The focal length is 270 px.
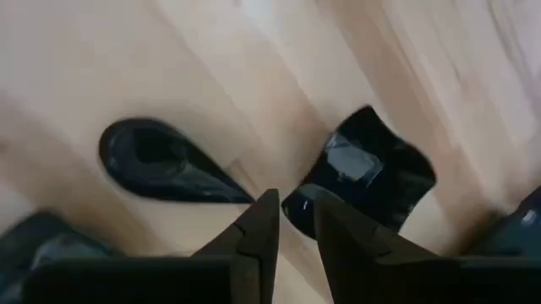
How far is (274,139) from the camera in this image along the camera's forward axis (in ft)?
0.636

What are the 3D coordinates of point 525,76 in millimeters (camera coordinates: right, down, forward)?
(204, -61, 217)

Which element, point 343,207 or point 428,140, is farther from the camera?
point 428,140

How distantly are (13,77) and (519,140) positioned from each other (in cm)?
36.9

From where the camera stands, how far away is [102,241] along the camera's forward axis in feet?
0.612

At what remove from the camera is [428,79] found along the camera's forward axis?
204 mm

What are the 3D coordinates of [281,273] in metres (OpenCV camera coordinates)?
(0.009, 0.096, 0.219)

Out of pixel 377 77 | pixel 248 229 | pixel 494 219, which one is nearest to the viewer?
pixel 248 229

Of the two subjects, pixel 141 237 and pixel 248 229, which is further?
pixel 141 237

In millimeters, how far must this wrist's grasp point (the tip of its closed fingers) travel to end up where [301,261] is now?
131

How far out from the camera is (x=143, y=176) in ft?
0.544

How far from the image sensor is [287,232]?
0.689 ft

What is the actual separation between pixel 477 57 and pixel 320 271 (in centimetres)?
20.7

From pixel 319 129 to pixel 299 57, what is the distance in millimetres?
52

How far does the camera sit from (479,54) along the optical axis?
0.206 metres

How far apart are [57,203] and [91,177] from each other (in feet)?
0.093

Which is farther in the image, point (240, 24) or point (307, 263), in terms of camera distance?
point (307, 263)

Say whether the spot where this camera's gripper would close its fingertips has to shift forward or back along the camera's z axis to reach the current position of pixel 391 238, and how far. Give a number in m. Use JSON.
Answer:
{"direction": "back", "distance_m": 0.043}

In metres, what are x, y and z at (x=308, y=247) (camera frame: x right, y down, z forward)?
(0.030, 0.075, 0.217)

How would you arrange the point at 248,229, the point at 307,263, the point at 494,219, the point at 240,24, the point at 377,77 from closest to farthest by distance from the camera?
the point at 248,229, the point at 240,24, the point at 377,77, the point at 307,263, the point at 494,219

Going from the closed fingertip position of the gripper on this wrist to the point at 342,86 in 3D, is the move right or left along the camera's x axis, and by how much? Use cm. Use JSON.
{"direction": "right", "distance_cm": 4.1}

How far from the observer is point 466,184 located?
0.757 ft

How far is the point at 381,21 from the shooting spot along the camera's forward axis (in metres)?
0.188

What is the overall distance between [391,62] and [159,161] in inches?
6.80

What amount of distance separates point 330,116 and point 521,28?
6.42 inches

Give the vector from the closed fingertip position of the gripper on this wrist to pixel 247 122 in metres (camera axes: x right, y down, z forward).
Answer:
(-0.027, -0.039, 0.079)

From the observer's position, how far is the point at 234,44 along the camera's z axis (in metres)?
0.176
